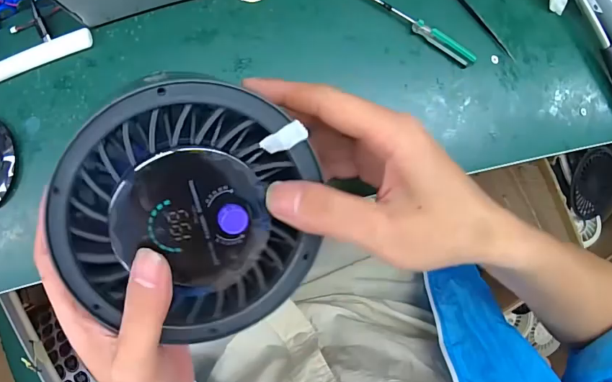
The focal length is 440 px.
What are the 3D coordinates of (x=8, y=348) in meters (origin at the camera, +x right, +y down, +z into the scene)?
(-0.306, 0.158, 0.361)

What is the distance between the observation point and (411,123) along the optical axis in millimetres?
219

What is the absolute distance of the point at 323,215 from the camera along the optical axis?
0.21 meters

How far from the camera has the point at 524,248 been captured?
245 mm

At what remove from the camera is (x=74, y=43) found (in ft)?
0.92

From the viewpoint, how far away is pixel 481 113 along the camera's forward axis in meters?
0.33

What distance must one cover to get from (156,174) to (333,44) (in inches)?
7.02

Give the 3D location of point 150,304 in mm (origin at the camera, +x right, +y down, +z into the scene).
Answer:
(-74, 54, 196)

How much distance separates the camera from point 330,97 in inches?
8.91

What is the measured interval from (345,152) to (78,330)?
0.20 m

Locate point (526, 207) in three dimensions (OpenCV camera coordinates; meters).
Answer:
(0.369, 0.015, 0.673)

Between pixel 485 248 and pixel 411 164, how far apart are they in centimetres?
6.7

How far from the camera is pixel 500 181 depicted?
2.322 feet

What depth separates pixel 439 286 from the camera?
0.43 m

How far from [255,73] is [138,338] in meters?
0.20

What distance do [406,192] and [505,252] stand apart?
7.5 centimetres

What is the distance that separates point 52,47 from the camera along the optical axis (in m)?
0.28
